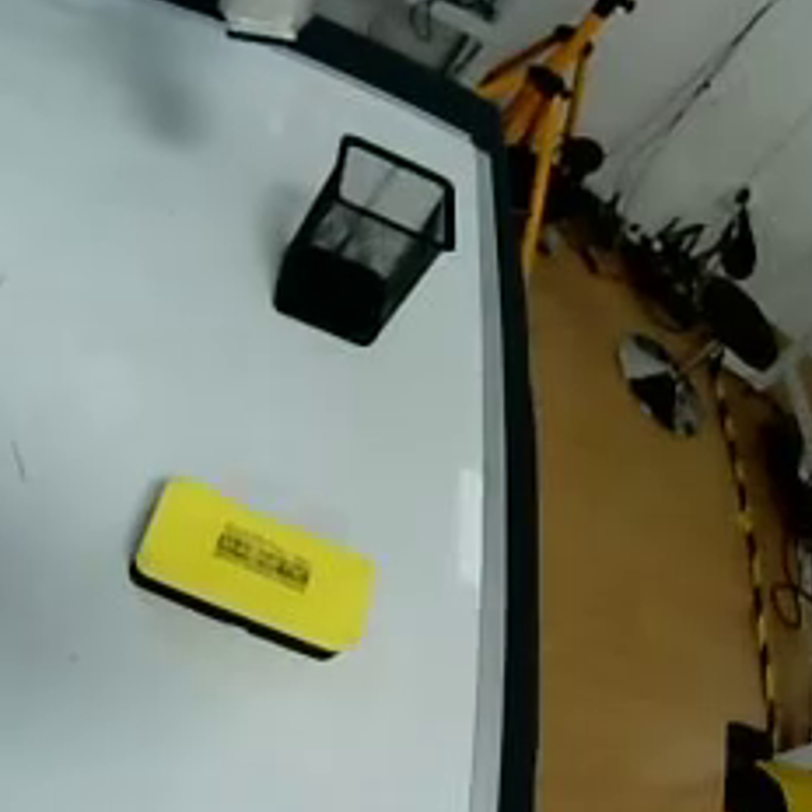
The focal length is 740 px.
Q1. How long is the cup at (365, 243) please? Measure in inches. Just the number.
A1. 4.9

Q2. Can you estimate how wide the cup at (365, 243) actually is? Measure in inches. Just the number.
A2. 3.0

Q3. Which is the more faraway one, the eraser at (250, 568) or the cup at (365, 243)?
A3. cup

